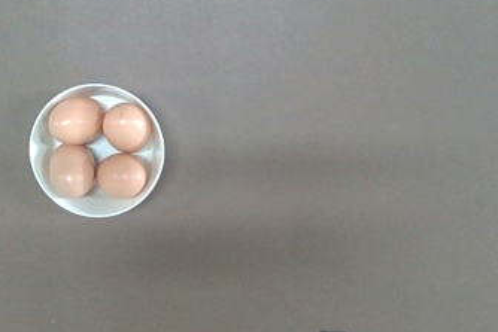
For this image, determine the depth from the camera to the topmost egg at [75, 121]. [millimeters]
around 502 millimeters
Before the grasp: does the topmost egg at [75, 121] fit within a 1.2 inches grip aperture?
no
